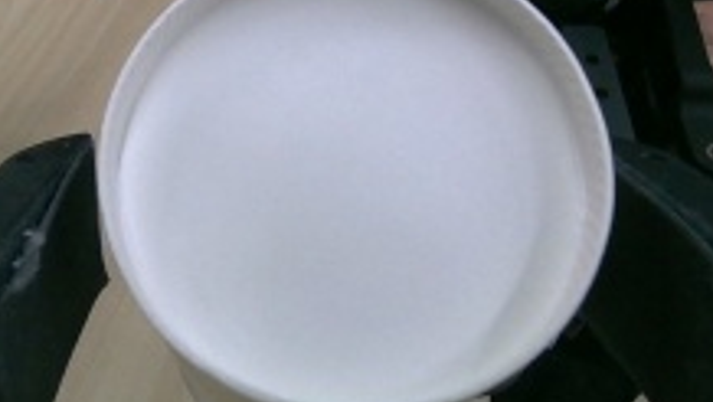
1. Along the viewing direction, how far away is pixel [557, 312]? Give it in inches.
Approximately 3.0 inches.
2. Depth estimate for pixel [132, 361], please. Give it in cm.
It's 21.2 centimeters away.
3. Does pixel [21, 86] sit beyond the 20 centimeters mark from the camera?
Yes
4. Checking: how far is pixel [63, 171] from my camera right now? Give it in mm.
85 millimeters.
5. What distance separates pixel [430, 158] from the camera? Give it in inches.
Maybe 3.1 inches.
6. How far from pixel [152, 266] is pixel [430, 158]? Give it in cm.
Best guess: 3.2 centimeters.
